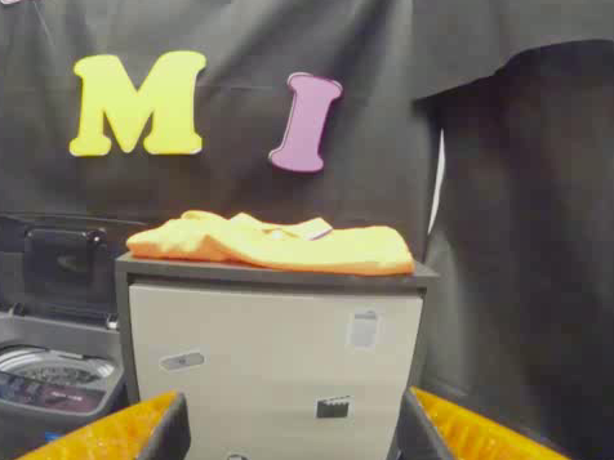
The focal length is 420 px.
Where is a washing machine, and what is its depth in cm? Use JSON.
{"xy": [25, 384], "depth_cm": 50.0}
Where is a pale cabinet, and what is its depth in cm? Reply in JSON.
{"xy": [270, 412], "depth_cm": 53.8}
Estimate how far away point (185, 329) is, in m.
0.493
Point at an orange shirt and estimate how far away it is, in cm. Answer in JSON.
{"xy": [274, 242], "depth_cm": 55.5}
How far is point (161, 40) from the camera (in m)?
0.953
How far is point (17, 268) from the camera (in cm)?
69.0
